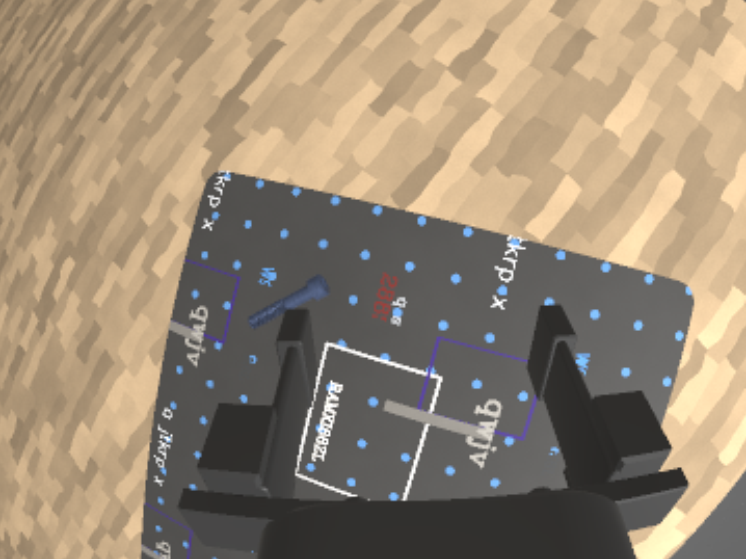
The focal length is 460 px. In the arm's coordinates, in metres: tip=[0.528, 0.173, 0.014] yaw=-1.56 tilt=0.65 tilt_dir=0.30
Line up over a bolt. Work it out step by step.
Bolt: pixel (291, 300)
Spot straight below the gripper: (450, 326)
Offset right in the image ≈ -0.082 m
Offset up in the image ≈ 0.014 m
Image right, in the arm's axes = (cos(yaw), sin(yaw)) = (cos(-1.56), sin(-1.56)) = (0.011, -1.000)
Image up, in the arm's axes = (-sin(yaw), cos(yaw)) = (1.000, 0.011)
Move = offset right · image right + offset up · image up = -0.082 · (0.011, -1.000) + 0.014 · (1.000, 0.011) = (0.013, 0.082) m
New position = tip + move = (0.528, 0.173) + (0.013, 0.082) = (0.541, 0.255) m
Length of the move = √(0.013² + 0.082²) = 0.083 m
Already lined up (within 0.02 m)? 0.083 ≥ 0.02, so no
